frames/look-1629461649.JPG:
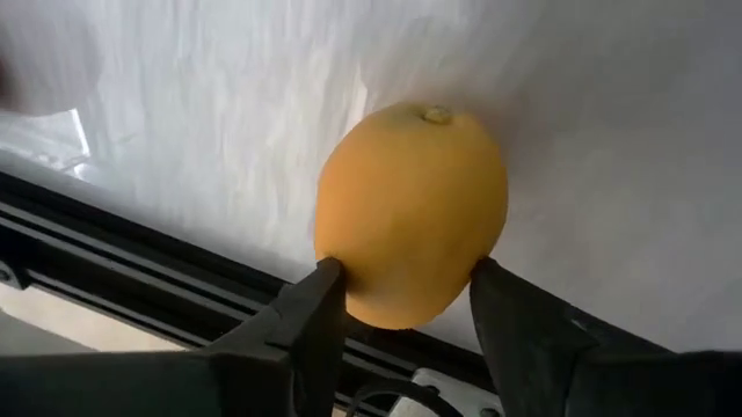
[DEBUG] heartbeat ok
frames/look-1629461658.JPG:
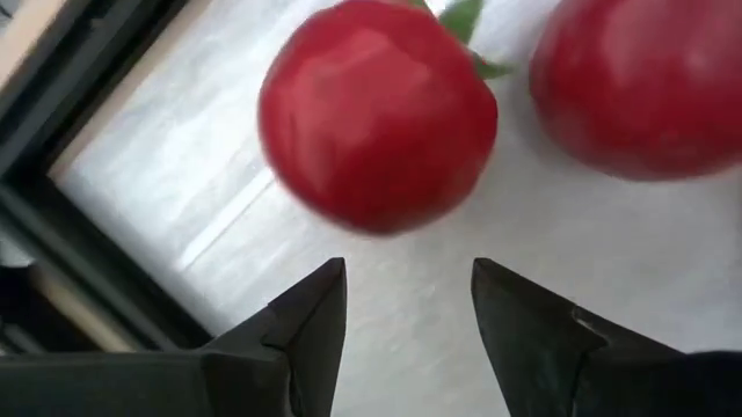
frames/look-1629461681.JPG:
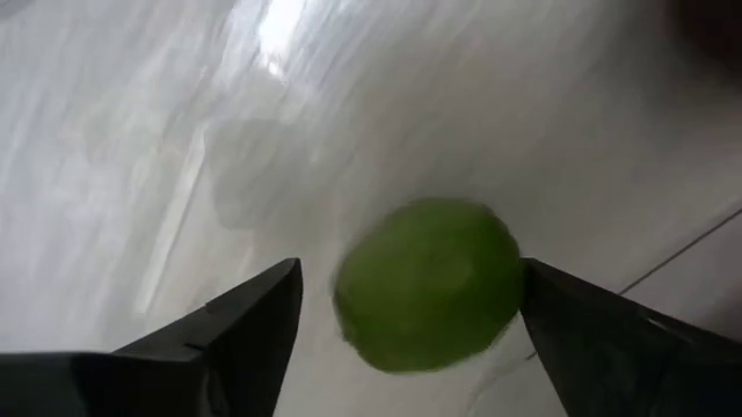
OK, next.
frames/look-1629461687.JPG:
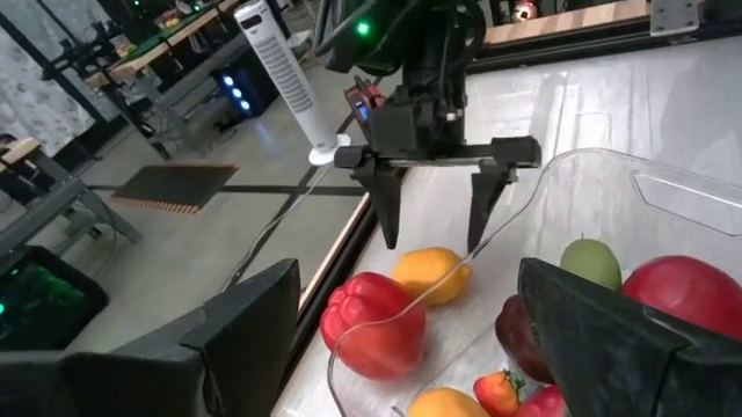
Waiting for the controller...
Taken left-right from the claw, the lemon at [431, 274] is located 0.04 meters right.
